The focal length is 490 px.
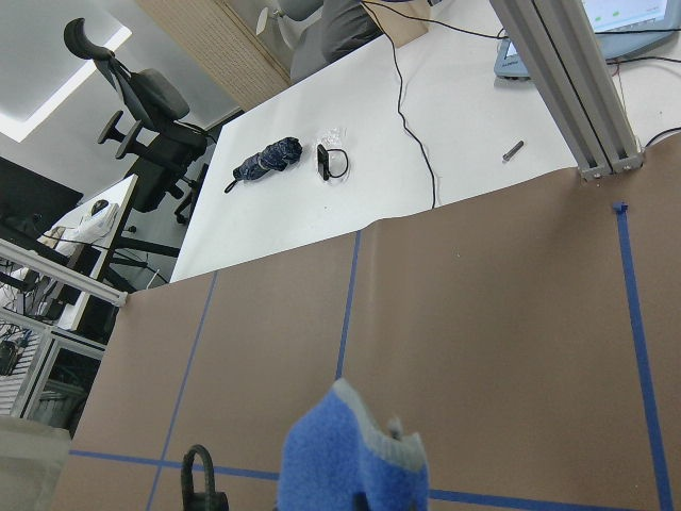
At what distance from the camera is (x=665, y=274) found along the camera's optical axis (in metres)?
0.514

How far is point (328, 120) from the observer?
1286 millimetres

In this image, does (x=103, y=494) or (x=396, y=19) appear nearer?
(x=103, y=494)

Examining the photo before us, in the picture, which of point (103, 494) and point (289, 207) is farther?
point (289, 207)

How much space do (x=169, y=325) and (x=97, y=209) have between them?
124.5 cm

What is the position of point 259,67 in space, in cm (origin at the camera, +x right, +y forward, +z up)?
(-44.9, 267.0, 101.1)

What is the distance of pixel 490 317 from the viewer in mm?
621

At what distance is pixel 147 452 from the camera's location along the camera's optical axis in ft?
3.149

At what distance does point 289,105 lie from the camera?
1.463m

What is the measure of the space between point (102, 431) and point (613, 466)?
1027 mm

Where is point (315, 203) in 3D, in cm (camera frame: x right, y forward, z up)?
(-6.2, 115.3, 11.7)

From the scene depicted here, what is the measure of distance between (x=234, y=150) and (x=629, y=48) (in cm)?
112.5

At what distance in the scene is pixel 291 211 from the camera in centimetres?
120.4

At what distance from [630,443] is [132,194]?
6.665ft

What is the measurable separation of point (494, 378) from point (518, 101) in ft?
1.793

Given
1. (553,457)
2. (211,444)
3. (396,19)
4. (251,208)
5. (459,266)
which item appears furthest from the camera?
(251,208)

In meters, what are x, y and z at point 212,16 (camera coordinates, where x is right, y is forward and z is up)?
(-0.648, 2.459, 1.188)

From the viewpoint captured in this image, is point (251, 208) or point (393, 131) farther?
point (251, 208)

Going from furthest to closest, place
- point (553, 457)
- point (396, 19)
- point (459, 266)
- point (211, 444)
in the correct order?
1. point (396, 19)
2. point (211, 444)
3. point (459, 266)
4. point (553, 457)

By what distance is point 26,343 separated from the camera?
1793 millimetres

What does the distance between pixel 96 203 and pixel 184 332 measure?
1347 millimetres

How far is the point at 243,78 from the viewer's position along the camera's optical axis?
2.750m

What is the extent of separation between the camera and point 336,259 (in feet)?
2.816
